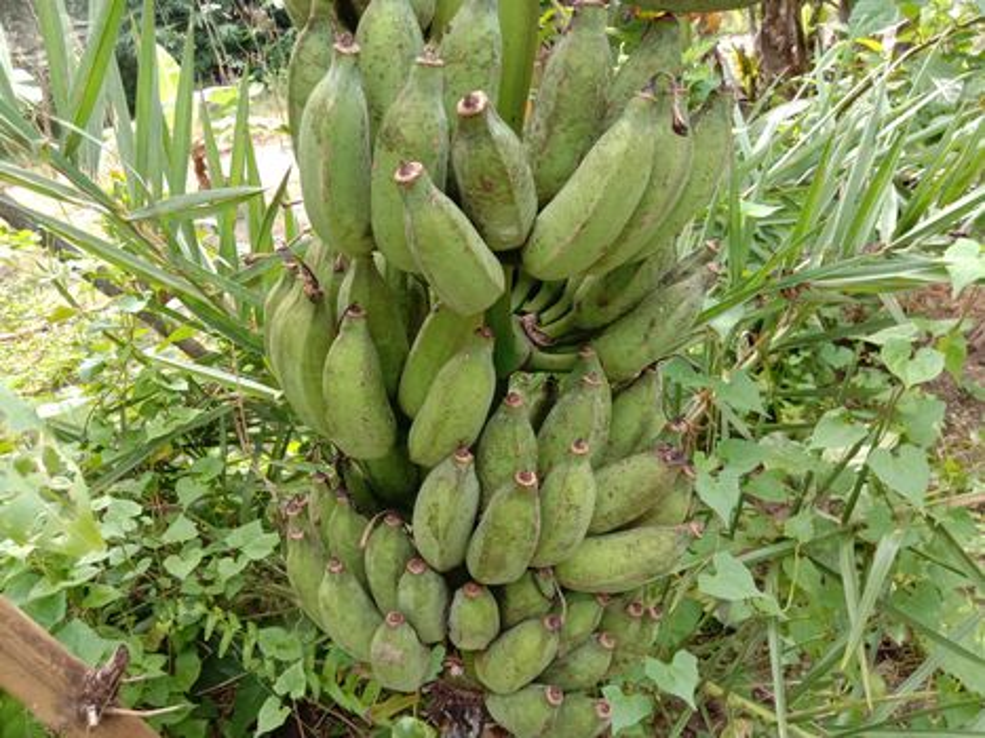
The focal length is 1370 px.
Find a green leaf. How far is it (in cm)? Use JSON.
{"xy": [728, 580], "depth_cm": 102.6}
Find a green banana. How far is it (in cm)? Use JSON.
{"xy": [406, 146], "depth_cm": 72.7}
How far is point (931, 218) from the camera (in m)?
1.116
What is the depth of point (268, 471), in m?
1.336
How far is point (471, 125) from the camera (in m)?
0.718
